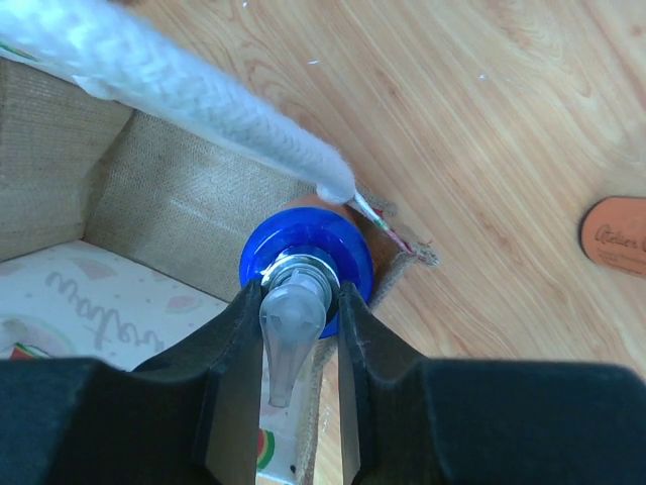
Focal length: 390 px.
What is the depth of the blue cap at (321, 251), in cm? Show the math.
True size ≈ 5.3 cm
Endpoints: (247, 242), (370, 258)
Size in the image = √((370 − 247)² + (258 − 242)²) = 124 px
Distance from the camera = focal length × true size ÷ size in the image = 390 × 5.3 ÷ 124 = 16.7 cm
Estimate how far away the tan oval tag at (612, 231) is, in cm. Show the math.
True size ≈ 5.2 cm
Endpoints: (612, 197), (612, 268)
Size in the image = 268 − 197 = 71 px
Distance from the camera = focal length × true size ÷ size in the image = 390 × 5.2 ÷ 71 = 28.6 cm
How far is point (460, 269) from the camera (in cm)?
31.3
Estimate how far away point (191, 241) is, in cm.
31.2
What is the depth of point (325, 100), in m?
0.29
